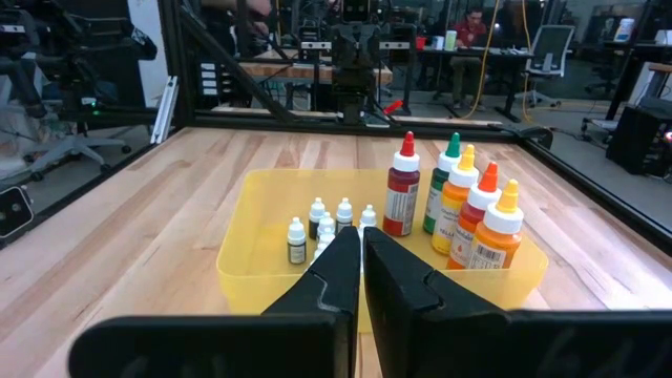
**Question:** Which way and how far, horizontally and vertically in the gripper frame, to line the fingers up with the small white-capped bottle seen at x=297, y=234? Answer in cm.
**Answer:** 4.6 centimetres to the left; 10.7 centimetres down.

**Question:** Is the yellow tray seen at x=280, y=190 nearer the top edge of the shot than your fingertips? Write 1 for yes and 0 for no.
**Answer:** 1.

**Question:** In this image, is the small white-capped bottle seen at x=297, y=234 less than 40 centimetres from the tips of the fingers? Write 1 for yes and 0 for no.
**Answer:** 1

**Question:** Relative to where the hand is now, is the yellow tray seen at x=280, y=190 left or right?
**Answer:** Left.

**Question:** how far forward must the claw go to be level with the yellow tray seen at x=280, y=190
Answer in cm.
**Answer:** Around 27.6 centimetres.

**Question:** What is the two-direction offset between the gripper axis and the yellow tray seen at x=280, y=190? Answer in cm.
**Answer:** 7.2 centimetres to the left; 8.8 centimetres down.

